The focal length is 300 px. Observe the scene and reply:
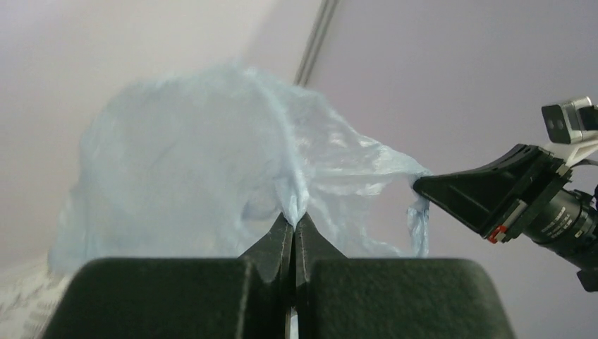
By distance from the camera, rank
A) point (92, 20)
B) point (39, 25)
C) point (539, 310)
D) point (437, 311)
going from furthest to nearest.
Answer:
point (539, 310) → point (92, 20) → point (39, 25) → point (437, 311)

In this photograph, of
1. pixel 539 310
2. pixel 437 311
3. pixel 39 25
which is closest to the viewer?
pixel 437 311

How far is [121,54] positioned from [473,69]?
2.228ft

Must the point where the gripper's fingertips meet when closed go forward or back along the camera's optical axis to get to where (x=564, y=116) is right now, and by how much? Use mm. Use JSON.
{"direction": "forward", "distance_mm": 130}

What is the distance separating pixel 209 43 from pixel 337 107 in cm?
39.3

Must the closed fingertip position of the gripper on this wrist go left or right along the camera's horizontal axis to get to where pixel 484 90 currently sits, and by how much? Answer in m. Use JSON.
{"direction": "right", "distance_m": 0.392}

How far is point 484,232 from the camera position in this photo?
29.3 centimetres

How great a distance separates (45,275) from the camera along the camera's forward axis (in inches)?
22.46

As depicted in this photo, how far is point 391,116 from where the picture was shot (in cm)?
77.3

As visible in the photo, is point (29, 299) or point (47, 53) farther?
point (29, 299)

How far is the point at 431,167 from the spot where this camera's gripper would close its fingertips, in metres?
0.68

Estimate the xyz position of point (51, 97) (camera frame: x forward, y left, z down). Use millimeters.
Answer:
(454, 377, -113)

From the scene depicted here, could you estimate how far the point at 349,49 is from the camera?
79.8 centimetres

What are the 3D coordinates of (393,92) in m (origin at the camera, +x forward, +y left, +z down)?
(0.756, -0.232, -0.201)

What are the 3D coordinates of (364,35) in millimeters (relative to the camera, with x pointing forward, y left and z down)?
(764, -161, -347)

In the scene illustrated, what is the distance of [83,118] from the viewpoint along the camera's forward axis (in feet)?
1.66

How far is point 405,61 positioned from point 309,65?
0.27 metres

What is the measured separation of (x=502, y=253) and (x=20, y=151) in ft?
3.14

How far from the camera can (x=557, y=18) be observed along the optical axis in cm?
55.7

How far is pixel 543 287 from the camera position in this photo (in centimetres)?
66.4

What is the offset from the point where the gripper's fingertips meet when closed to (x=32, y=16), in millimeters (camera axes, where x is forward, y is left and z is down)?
(237, 343, -219)

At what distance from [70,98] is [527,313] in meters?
1.02

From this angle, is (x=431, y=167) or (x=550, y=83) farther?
(x=431, y=167)

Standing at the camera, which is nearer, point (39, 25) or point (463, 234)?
point (39, 25)

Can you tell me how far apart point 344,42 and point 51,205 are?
74.7 cm

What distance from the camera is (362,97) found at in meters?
0.81

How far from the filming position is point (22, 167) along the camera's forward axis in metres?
0.48
